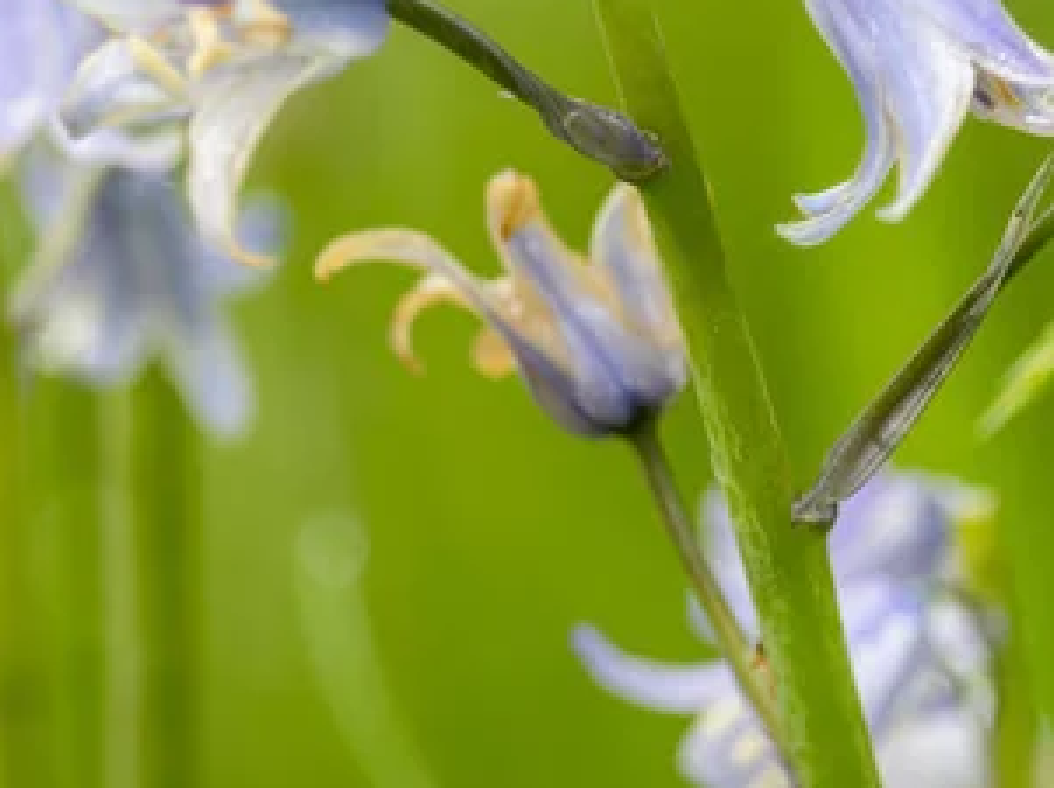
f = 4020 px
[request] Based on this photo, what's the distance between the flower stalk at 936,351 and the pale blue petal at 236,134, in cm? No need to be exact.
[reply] 4 centimetres
